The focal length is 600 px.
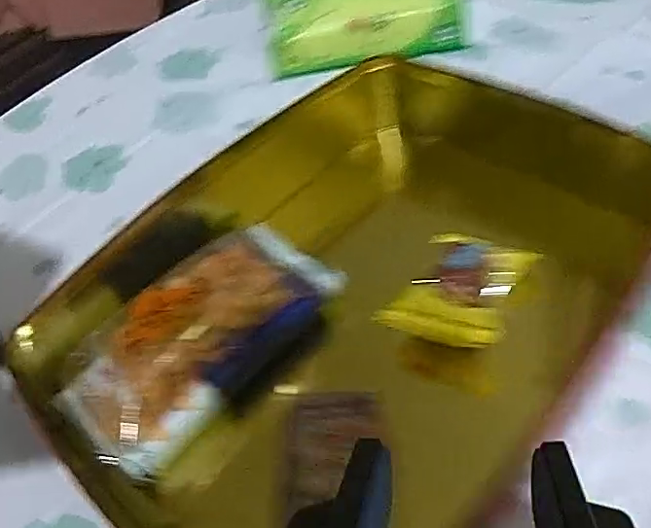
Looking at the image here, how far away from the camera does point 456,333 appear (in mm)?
207

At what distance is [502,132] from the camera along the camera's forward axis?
275mm

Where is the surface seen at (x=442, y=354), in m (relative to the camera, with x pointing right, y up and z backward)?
(0.044, -0.035, -0.224)

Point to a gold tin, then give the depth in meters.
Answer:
(538, 113), 0.252 meters

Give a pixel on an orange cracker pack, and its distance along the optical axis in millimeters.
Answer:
(198,346), 212 millimeters

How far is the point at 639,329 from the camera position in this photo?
0.698 feet

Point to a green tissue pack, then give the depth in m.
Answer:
[363,16], 0.367 m

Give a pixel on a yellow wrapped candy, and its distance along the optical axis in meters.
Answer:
(460, 298), 0.213 meters

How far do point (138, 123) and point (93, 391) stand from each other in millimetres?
239

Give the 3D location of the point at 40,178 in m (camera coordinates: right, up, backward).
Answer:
(-0.203, 0.060, -0.384)

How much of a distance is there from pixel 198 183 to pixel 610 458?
0.644 feet

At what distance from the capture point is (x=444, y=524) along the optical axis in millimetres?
178

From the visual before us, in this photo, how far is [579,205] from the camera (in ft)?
0.861

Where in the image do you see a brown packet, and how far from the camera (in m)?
(334, 434), 0.183 m

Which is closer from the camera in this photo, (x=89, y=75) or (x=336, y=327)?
(x=336, y=327)

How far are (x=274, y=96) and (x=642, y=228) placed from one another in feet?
0.808

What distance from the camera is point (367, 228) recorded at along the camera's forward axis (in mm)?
279

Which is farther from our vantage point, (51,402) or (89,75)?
(89,75)

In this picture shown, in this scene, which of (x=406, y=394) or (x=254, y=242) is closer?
(x=406, y=394)

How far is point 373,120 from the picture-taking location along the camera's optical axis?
0.315m

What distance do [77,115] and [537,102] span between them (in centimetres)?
35.1

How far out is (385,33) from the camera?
37.3 centimetres
